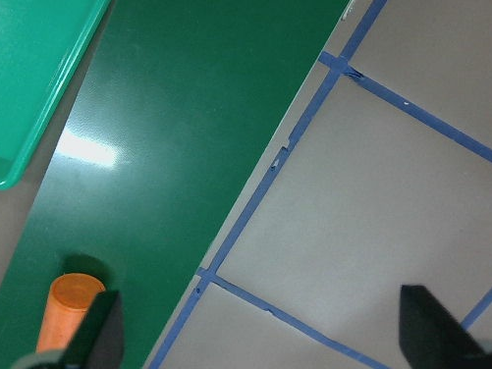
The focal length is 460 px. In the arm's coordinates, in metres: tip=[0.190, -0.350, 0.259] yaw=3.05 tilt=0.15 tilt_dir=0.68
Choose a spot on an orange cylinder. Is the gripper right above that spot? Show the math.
Orange cylinder: at (72, 290)
Spot straight below the gripper: (267, 154)
Gap right in the picture ≈ -0.164 m
Gap up in the picture ≈ -0.116 m
Picture right, in the arm's axes = (cos(yaw), sin(yaw)) = (cos(3.05), sin(3.05)) = (-0.996, 0.091)
Picture up, in the arm's axes = (-sin(yaw), cos(yaw)) = (-0.091, -0.996)
Move = gap right · picture right + gap up · picture up = -0.164 · (-0.996, 0.091) + (-0.116) · (-0.091, -0.996) = (0.174, 0.101) m
Target = tip + move = (0.190, -0.350) + (0.174, 0.101) = (0.364, -0.249) m
Distance to move = √(0.174² + 0.101²) = 0.201 m
Lined up (within 0.02 m)? 0.201 ≥ 0.02, so no
